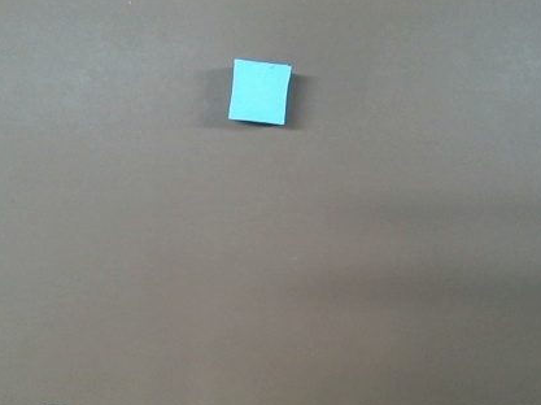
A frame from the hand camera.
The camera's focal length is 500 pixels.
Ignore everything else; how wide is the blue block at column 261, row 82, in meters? Somewhere near 0.058 m.
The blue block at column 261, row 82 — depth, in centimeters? Looks like 51.8 cm.
